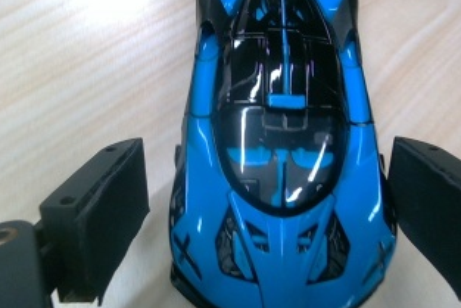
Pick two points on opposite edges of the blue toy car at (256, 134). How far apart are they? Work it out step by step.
Actual size ≈ 5.7 cm
Edge pixels: (183, 134), (374, 134)
Size in pixels = 374 - 183 = 191 px
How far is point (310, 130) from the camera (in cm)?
9.1
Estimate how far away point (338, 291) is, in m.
0.082
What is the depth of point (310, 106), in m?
0.092
